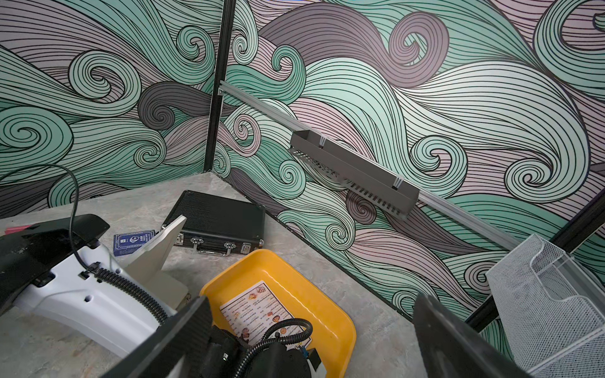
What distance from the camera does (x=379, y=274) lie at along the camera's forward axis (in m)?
0.773

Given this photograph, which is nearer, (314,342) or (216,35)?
(314,342)

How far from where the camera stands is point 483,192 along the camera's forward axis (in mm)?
574

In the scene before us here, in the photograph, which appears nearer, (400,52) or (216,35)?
(400,52)

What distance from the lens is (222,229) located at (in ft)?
2.234

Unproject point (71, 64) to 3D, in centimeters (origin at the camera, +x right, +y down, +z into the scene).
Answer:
(-60.7, -29.2, 54.3)

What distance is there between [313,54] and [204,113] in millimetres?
535

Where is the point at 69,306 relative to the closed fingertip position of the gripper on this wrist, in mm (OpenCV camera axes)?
(-247, 64, 124)

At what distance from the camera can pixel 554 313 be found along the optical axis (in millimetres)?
340

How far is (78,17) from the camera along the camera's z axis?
0.518 metres

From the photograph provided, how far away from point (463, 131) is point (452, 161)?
0.250ft

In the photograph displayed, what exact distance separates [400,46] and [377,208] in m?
0.454

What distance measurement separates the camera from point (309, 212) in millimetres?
862

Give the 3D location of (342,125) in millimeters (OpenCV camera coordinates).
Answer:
(122, -195, 726)

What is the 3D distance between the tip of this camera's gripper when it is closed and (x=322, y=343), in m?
0.566

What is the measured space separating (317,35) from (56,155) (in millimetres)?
842

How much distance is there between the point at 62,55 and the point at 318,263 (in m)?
0.909

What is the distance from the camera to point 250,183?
98.5 cm

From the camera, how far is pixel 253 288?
2.009 ft

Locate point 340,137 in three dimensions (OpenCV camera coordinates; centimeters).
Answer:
(11.4, -16.3, 74.1)

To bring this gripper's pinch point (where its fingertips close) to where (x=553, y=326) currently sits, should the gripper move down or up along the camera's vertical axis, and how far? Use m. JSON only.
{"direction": "down", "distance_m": 0.154}

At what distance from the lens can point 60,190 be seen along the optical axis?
0.630 metres

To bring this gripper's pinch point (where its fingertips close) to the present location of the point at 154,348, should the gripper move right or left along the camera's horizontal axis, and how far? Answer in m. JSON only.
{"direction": "left", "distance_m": 0.049}

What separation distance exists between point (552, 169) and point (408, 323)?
576 mm

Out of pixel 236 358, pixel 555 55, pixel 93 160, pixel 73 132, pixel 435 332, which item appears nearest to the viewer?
pixel 435 332

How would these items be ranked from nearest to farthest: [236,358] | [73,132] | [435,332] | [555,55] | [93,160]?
[435,332]
[236,358]
[555,55]
[73,132]
[93,160]

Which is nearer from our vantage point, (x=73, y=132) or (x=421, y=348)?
(x=421, y=348)
